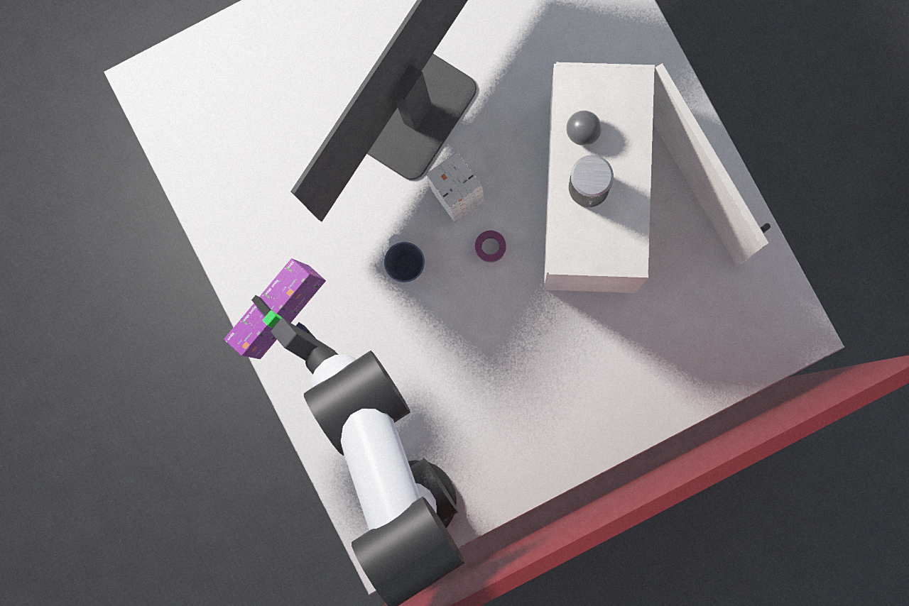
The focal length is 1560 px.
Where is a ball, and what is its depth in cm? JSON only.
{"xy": [584, 128], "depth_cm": 248.5}
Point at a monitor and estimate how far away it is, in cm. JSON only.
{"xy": [380, 100], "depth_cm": 253.8}
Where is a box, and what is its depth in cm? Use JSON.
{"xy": [281, 302], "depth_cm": 246.4}
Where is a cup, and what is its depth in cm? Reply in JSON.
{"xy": [404, 262], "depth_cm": 282.8}
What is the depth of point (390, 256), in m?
2.772
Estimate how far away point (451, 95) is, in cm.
284.3
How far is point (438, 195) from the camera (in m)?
2.725
